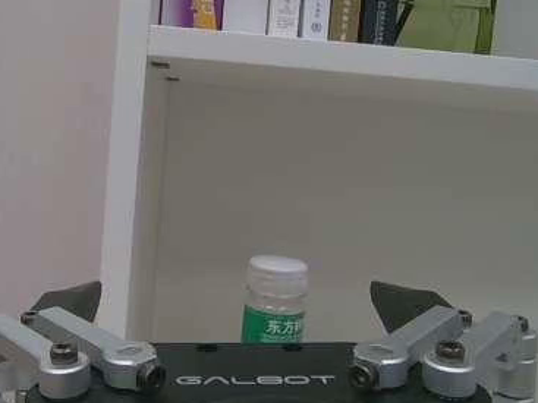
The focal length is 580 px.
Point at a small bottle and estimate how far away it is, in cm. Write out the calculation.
Position in the image: (279, 283)
Edge pixels: (246, 297), (304, 303)
Apparent size = √((304 − 246)² + (303 − 297)²) = 58 px
Actual size ≈ 3.7 cm
Distance from the camera = focal length × actual size / apparent size = 580 × 3.7 / 58 = 37.0 cm
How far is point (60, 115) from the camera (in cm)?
58.9
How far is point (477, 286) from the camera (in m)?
0.592
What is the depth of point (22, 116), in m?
0.589
